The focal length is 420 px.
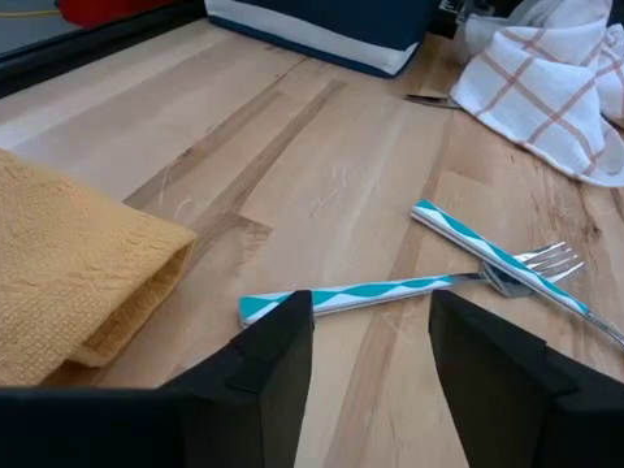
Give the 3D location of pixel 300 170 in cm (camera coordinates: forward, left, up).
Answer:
(29.1, 0.7, 4.3)

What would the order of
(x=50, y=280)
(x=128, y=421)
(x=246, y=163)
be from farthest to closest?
1. (x=246, y=163)
2. (x=50, y=280)
3. (x=128, y=421)

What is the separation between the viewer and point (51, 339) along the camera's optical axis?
5.53 inches

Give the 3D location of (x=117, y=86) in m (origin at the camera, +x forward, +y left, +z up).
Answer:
(0.328, 0.150, 0.114)

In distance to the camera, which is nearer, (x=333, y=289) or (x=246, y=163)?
(x=333, y=289)

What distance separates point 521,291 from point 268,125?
8.31 inches

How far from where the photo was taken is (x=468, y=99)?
0.419 metres

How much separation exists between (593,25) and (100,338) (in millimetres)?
470

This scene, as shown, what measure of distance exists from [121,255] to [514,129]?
14.28 inches

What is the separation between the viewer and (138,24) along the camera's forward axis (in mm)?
416

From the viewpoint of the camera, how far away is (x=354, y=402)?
0.186 meters

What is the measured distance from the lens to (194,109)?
12.65 inches

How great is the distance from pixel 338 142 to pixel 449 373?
0.255m

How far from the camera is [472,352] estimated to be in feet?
0.256

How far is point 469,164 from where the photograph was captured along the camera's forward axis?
33.5 cm

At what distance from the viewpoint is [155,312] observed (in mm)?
199

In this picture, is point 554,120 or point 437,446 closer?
point 437,446

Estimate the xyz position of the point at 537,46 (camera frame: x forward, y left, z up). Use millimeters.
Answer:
(395, -215, 179)

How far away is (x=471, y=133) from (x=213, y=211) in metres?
0.249

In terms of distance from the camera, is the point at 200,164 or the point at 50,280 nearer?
the point at 50,280

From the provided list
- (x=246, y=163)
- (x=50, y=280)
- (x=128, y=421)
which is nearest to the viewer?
(x=128, y=421)

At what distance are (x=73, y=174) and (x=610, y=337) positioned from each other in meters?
0.328

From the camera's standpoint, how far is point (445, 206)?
0.293 metres
